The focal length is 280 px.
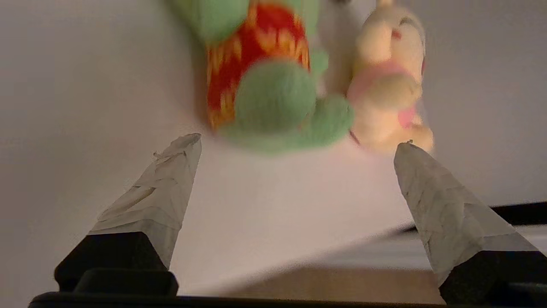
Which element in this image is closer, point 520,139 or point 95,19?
point 95,19

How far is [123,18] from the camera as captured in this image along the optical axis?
0.556ft

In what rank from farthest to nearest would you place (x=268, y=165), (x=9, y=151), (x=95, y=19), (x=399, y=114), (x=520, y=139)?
(x=520, y=139) > (x=399, y=114) > (x=268, y=165) > (x=95, y=19) > (x=9, y=151)

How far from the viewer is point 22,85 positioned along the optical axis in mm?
126

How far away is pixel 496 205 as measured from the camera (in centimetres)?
44.0

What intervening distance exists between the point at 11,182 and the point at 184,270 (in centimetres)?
8.8

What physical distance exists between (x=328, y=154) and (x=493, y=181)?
34.5 centimetres

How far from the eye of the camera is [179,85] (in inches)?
7.21

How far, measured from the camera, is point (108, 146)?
14.3 centimetres

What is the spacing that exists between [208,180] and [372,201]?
0.667ft

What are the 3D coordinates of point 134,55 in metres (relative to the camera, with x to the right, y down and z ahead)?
(-0.085, -0.062, 0.168)

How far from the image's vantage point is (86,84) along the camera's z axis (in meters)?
0.144

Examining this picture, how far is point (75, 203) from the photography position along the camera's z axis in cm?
12.7

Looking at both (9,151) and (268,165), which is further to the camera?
(268,165)

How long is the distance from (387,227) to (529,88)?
32.9 centimetres

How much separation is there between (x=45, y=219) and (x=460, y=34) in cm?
61.6

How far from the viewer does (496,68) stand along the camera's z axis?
17.54 inches

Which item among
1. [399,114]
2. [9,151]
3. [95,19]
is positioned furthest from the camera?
[399,114]

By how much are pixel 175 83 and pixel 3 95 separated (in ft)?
0.276

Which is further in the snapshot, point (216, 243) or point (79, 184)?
point (216, 243)

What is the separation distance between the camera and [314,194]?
24.4cm

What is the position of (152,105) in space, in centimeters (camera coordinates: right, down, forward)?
(-7.3, -3.1, 16.6)

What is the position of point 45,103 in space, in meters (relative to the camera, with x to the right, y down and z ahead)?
(-0.108, -0.026, 0.130)
